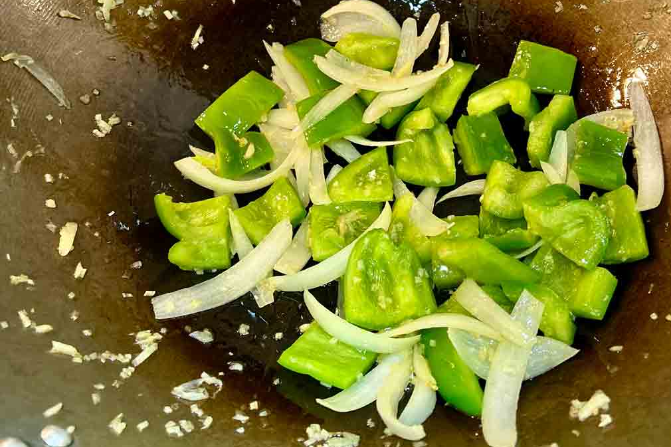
Operator: how far away is the sliced white onion @ (507,380) from the camera in this shot
Robot: 52.5 cm
Operator: camera to the green bell pepper chunk @ (481,262) distance pls
Robot: 55.7 cm
Operator: Please verify whether the lens is less than 49 cm from pixel (401,43). Reply YES or NO.
Robot: NO
Operator: which of pixel (278,102) and pixel (187,442) does the camera see from farther away
Robot: pixel (278,102)
